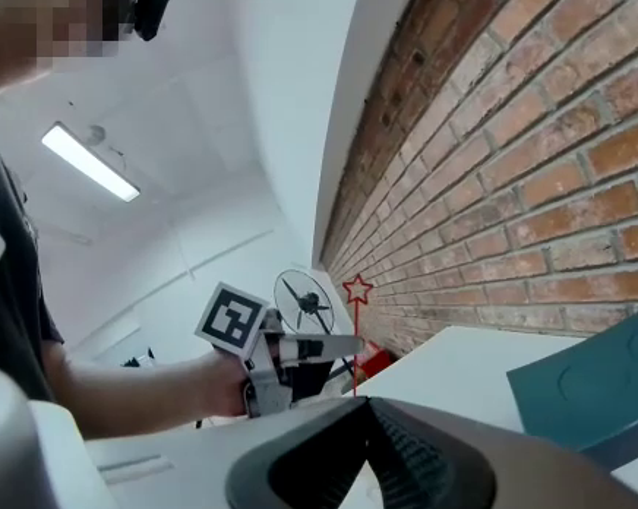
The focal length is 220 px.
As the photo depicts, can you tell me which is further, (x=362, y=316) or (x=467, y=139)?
(x=362, y=316)

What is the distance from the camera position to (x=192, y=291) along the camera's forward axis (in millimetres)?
2804

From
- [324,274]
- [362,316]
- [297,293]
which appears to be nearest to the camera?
[362,316]

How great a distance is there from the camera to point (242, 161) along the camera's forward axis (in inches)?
118.50

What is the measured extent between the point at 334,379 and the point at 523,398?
2.85 m

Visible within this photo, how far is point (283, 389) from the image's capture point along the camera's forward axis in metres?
0.21

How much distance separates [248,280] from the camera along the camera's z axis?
9.390ft

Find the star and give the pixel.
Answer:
(360,288)

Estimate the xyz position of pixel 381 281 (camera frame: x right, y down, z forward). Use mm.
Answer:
(311, 133, 1073)

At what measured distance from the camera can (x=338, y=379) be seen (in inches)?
98.90

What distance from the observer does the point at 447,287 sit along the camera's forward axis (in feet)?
1.85

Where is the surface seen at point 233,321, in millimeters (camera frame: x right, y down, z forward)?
(-89, 65, 217)

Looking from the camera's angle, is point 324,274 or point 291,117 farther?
point 324,274

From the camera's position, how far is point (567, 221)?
0.20m

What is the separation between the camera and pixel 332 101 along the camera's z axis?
0.49 metres

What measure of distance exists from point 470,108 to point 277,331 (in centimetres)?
46.5

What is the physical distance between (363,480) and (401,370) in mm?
331

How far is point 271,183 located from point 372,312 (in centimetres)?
212.0
